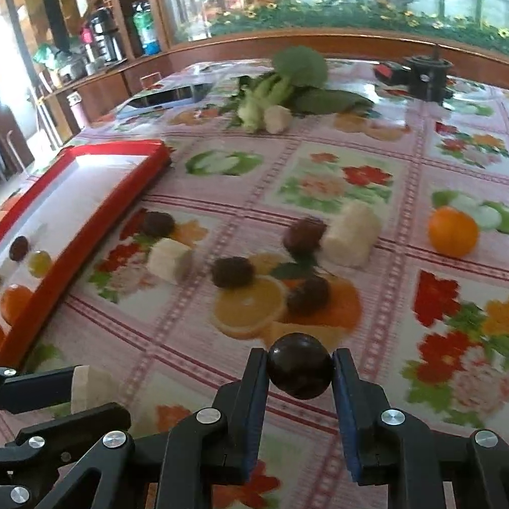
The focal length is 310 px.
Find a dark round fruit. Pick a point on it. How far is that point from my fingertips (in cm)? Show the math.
Where the fingertips would meet: at (298, 363), depth: about 12.9 cm
Dark round fruit: at (299, 366), depth: about 10.8 cm
Ahead = object depth - fingertip depth = 10.8 - 12.9 = -2.1 cm
Right of the fingertips: about 0.0 cm
Down from the fingertips: about -0.5 cm
Straight-line distance = sqrt(ahead^2 + right^2 + down^2) = sqrt((-2.1)^2 + 0.0^2 + (-0.5)^2) = 2.2 cm
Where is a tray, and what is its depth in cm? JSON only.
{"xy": [96, 223], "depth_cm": 21.7}
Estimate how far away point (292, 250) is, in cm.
19.9
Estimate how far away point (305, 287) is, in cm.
17.3
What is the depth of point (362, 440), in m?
0.07
